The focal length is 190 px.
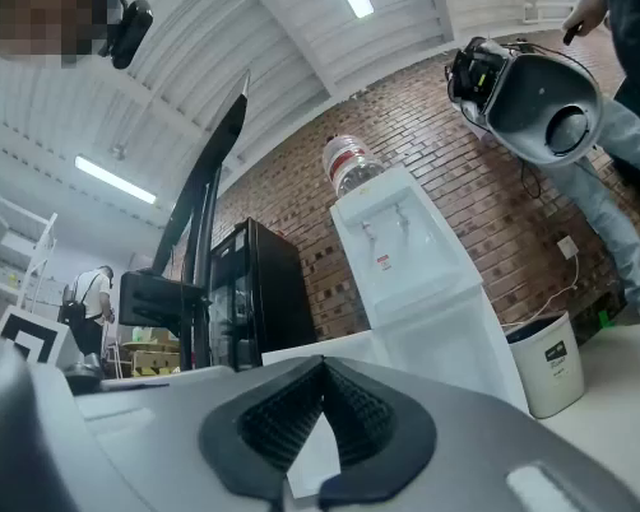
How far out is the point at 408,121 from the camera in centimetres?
114.0

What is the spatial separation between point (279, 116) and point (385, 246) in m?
2.323

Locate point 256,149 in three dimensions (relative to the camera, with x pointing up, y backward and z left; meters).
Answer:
(1.344, -2.208, 0.796)

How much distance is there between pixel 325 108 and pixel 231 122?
173.7cm

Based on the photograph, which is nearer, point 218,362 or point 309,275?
point 218,362

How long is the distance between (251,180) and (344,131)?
3.517 ft

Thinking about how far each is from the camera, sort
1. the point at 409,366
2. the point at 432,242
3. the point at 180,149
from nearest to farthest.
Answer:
the point at 409,366, the point at 432,242, the point at 180,149

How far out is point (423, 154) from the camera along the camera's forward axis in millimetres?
992

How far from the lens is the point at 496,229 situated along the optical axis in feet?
2.207

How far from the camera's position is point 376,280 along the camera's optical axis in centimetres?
52.1

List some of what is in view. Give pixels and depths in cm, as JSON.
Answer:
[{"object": "dispenser", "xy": [407, 268], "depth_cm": 49.1}]

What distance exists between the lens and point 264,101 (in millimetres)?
1840

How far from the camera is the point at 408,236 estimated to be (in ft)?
1.704

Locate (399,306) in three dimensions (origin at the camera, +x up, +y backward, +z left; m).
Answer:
(-0.121, -0.436, -0.193)

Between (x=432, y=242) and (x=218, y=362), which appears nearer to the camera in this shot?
(x=432, y=242)

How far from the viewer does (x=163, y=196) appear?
239.1 cm

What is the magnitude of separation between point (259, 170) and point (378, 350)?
205.3cm

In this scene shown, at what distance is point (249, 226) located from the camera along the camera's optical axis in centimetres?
87.4
